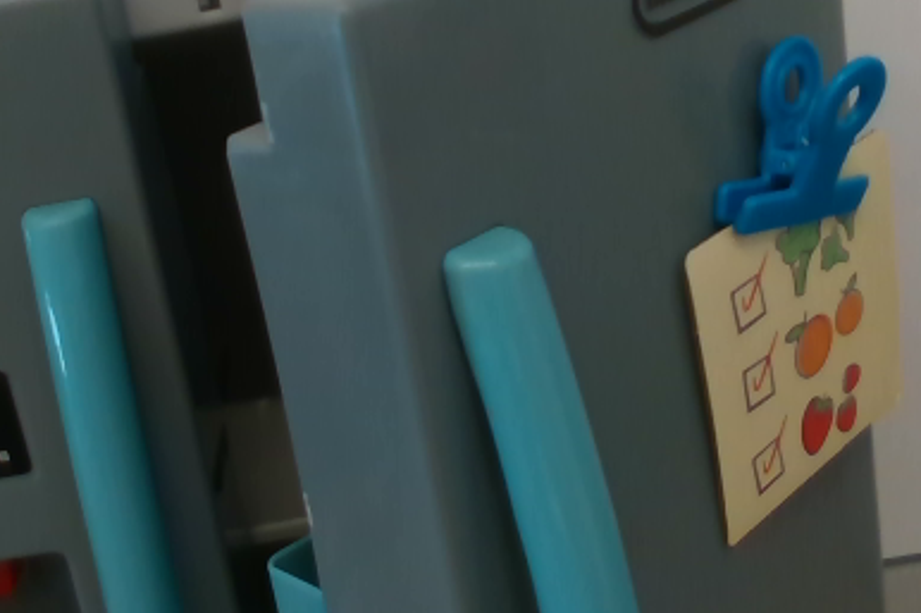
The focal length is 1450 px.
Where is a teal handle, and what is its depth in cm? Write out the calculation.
Location: (108, 466)
Edges: (77, 491), (151, 475)
Size in the image = √((151 − 77)² + (491 − 475)²) = 76 px
Real size ≈ 1.8 cm
Distance = focal length × real size / size in the image = 1450 × 1.8 / 76 = 34.3 cm
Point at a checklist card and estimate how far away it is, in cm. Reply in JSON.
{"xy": [793, 344], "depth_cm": 34.3}
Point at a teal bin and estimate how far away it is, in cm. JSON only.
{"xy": [297, 585], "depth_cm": 32.0}
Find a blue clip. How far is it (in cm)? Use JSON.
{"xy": [802, 141], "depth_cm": 33.4}
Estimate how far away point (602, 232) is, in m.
0.301
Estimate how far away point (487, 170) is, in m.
0.276
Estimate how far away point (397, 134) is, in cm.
26.0
